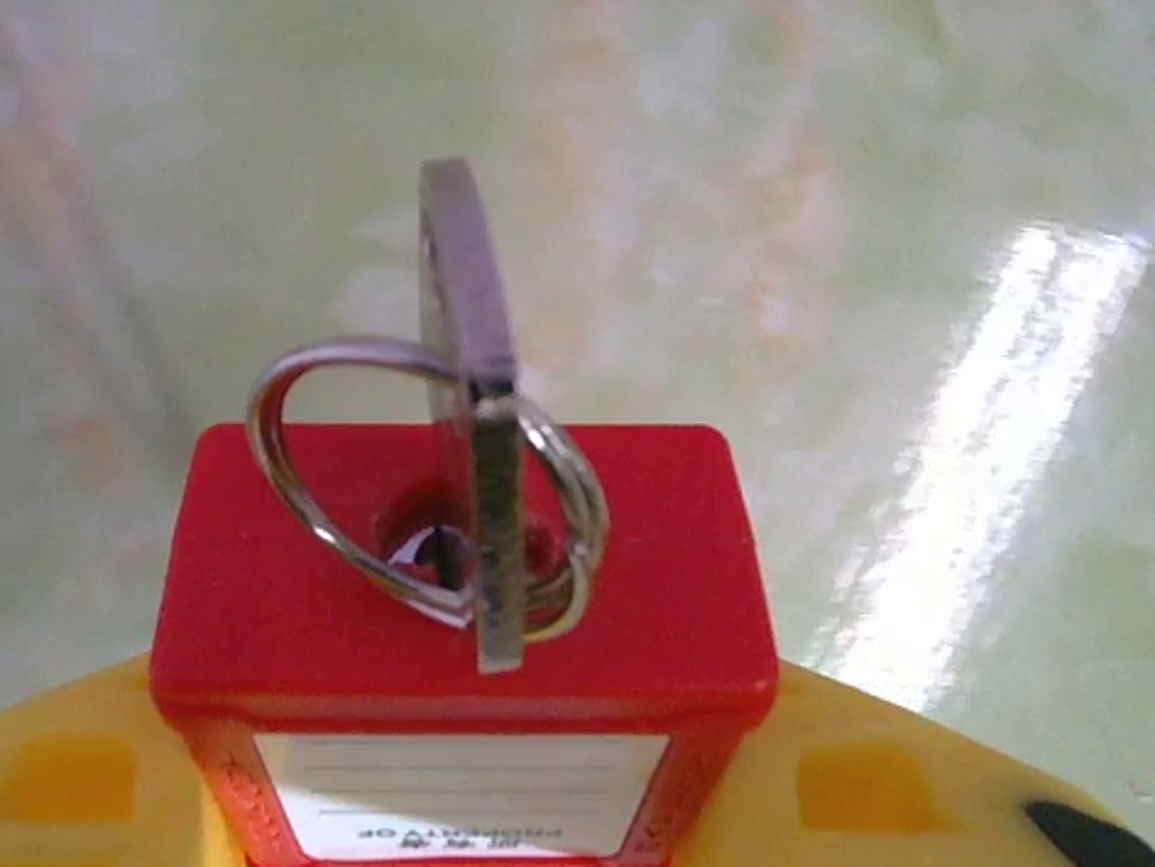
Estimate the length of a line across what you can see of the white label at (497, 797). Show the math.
True span ≈ 2.7 cm
Edges: (280, 797), (642, 797)
Apparent span = 642 − 280 = 362 px
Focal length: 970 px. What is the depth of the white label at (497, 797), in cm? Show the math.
Depth = focal length × true span / apparent span = 970 × 2.7 / 362 = 7.2 cm
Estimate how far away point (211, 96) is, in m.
0.16
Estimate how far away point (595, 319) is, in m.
0.16
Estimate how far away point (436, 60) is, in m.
0.16
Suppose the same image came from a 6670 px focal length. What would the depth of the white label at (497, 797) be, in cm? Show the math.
Depth = focal length × true span / apparent span = 6670 × 2.7 / 362 = 49.7 cm
